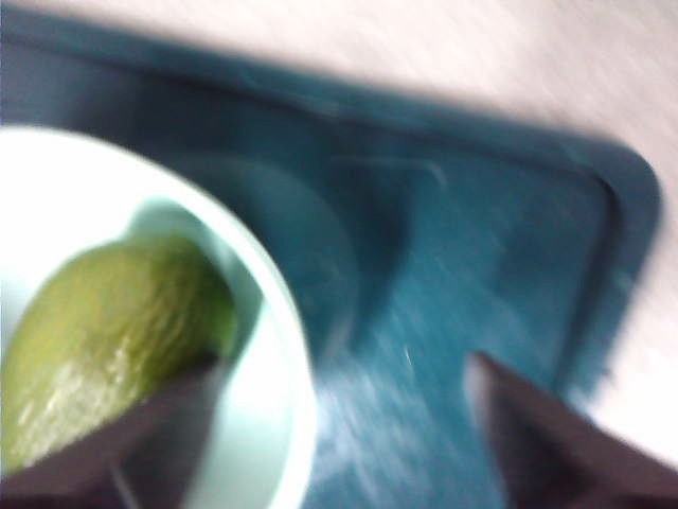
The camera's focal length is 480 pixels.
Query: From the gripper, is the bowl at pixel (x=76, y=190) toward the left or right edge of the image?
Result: left
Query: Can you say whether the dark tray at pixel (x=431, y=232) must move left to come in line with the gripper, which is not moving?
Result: yep
